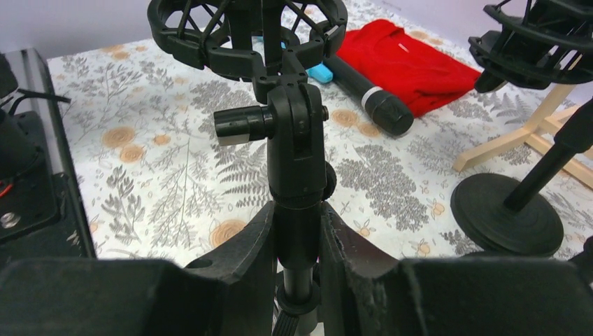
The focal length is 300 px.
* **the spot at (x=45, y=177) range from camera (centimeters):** 32.4
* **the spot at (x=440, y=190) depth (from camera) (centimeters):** 35.4
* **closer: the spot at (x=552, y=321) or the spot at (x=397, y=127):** spot at (x=552, y=321)
